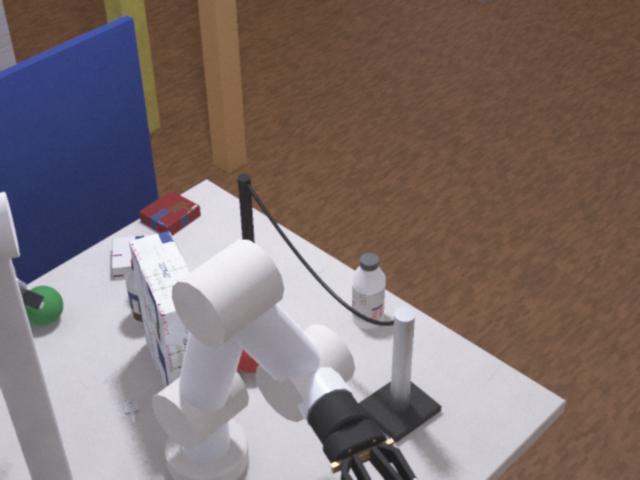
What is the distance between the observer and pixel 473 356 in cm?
166.1

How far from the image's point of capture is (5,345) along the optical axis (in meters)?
1.03

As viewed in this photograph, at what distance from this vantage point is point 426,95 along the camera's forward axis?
132.46 inches

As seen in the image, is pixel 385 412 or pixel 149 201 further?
pixel 149 201

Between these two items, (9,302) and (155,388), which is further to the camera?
(155,388)

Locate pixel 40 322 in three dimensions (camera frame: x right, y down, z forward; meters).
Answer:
(-0.459, 0.135, 1.692)

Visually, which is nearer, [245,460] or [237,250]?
[237,250]

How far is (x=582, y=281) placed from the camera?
105.37 inches

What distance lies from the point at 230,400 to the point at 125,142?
84.3 cm

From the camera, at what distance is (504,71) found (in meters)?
3.47

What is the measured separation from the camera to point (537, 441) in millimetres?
2281

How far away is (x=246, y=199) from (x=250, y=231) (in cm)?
6.8

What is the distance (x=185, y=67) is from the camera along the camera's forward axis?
3514 millimetres

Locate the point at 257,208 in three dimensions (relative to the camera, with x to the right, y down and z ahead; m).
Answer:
(-0.177, -0.089, 2.921)

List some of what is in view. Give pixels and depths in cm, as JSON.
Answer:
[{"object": "bottle", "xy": [368, 291], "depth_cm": 165.5}, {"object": "ball", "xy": [49, 308], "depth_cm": 168.5}]

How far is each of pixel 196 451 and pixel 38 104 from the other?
2.544ft

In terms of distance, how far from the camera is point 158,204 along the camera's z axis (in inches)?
75.90

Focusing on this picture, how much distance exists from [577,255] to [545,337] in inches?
13.09
